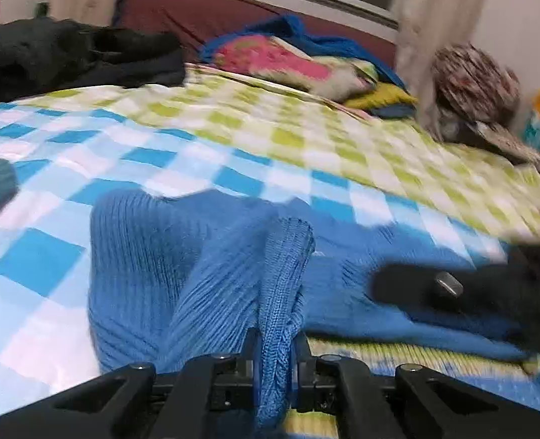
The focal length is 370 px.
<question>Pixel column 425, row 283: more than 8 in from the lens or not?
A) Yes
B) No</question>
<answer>B</answer>
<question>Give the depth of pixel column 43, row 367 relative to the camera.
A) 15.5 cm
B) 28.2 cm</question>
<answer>A</answer>
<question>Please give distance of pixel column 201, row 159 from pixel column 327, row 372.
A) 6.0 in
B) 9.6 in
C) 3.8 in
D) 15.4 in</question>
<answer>D</answer>
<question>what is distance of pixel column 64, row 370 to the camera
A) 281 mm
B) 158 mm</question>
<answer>B</answer>
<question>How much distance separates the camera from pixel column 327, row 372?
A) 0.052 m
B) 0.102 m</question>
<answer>B</answer>
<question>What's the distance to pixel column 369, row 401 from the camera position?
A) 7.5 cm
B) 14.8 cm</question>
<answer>A</answer>
